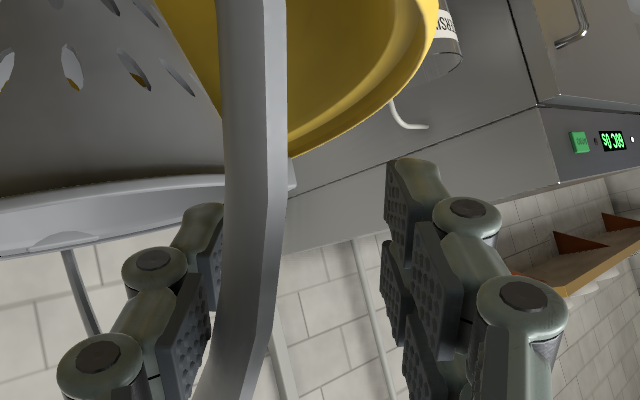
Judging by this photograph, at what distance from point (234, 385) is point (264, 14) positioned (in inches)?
3.08

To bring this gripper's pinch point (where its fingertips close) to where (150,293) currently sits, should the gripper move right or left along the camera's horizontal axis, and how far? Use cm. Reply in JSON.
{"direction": "left", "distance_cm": 3.4}

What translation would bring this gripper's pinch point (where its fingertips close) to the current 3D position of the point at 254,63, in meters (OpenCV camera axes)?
(-0.007, -0.032, -0.069)

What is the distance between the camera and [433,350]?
103 millimetres

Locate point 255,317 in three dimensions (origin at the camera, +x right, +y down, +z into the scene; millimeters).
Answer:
(-12, 22, 97)

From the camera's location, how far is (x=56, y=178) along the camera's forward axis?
201mm

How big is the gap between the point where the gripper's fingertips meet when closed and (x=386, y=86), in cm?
12.5

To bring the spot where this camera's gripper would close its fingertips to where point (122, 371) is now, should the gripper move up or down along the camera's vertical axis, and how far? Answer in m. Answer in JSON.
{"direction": "down", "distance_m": 0.018}

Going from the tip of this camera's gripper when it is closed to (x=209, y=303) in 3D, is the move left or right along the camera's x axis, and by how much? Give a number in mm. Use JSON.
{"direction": "left", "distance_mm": 25}

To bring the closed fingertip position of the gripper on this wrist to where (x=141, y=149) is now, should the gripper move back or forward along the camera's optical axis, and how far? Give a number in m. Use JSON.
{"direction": "forward", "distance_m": 0.077}

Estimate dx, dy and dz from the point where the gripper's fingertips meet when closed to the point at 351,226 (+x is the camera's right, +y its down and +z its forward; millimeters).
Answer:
(60, 36, 805)

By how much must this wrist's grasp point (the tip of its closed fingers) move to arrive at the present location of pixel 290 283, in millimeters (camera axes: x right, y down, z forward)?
(-59, 163, 958)

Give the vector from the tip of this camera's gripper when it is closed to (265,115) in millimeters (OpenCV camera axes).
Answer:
(-5, -25, -67)

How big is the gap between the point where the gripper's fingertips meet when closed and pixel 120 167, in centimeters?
10.6

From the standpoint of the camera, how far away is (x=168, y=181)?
21.4 centimetres

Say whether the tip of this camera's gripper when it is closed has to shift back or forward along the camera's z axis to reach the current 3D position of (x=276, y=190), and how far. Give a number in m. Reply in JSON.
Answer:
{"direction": "back", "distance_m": 0.061}

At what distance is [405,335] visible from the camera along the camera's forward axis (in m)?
0.129

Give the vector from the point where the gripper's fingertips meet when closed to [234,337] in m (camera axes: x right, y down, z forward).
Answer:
(-0.014, 0.015, -0.041)
